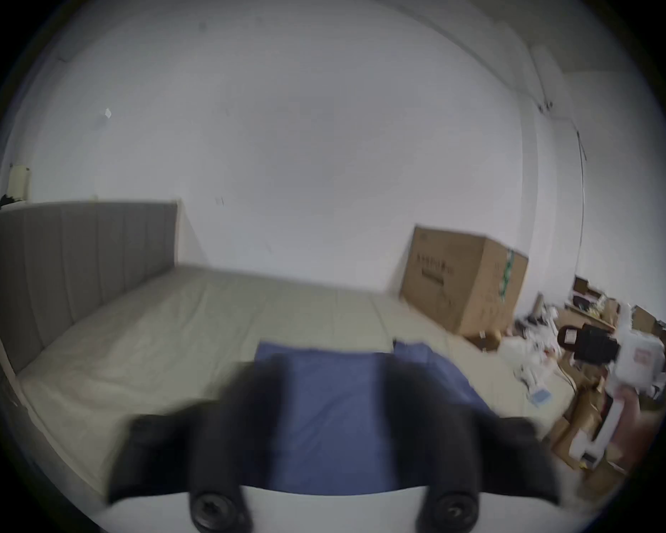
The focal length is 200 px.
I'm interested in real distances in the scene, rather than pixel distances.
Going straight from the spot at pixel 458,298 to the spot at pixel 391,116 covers 121.4 centimetres.
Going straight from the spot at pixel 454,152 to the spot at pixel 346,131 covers 88.1 centimetres.
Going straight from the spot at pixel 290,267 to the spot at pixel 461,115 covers 184.3 centimetres.
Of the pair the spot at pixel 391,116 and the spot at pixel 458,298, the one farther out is the spot at pixel 391,116.
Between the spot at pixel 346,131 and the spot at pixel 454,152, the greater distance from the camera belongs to the spot at pixel 454,152.
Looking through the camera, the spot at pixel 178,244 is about 101.6 centimetres away.
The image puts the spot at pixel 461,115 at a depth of 115.6 centimetres.
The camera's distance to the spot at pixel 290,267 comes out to 121.1 centimetres.
